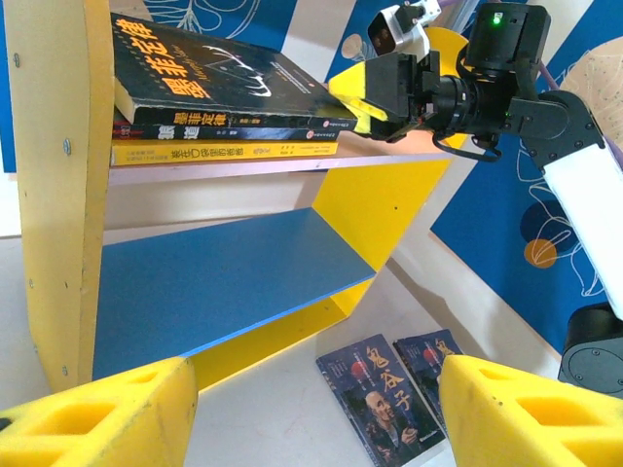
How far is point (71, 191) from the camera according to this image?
9.98 inches

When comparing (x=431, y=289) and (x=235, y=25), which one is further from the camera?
(x=431, y=289)

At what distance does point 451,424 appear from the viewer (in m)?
0.088

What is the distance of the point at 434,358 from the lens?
0.778 metres

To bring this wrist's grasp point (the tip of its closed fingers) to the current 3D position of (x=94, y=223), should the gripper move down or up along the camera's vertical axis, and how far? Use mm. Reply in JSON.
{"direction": "up", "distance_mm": 41}

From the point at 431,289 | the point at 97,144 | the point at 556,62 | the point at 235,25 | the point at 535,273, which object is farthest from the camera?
the point at 431,289

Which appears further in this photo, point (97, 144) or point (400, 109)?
point (400, 109)

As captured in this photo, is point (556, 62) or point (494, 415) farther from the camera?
point (556, 62)

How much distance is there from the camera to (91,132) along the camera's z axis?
212 millimetres

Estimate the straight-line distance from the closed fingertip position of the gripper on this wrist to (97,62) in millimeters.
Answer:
194

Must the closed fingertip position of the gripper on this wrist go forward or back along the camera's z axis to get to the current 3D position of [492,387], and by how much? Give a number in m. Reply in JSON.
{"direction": "back", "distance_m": 0.021}

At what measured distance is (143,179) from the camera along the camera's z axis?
252 millimetres

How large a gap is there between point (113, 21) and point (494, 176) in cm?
77.6

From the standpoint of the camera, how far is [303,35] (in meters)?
0.698

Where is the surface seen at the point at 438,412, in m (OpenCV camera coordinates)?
(0.225, 0.319, 0.676)

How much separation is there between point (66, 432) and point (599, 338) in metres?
0.455

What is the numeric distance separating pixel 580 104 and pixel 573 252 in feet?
1.615

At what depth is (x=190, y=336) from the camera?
46.8 cm

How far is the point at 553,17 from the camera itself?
2.356 feet

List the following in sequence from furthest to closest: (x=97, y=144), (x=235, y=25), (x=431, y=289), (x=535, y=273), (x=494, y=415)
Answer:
(x=431, y=289)
(x=535, y=273)
(x=235, y=25)
(x=97, y=144)
(x=494, y=415)

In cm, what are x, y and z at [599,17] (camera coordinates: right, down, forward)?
(50.3, -37.9, 66.6)

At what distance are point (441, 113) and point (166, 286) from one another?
398mm

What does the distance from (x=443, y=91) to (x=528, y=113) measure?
8.0 cm

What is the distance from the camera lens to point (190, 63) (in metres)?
0.297

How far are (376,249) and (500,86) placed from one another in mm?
380

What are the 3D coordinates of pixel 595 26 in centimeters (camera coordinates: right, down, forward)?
(50.2, -36.6, 67.2)

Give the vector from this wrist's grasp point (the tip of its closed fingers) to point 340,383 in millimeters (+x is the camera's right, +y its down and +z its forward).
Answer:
(46, 223, 559)
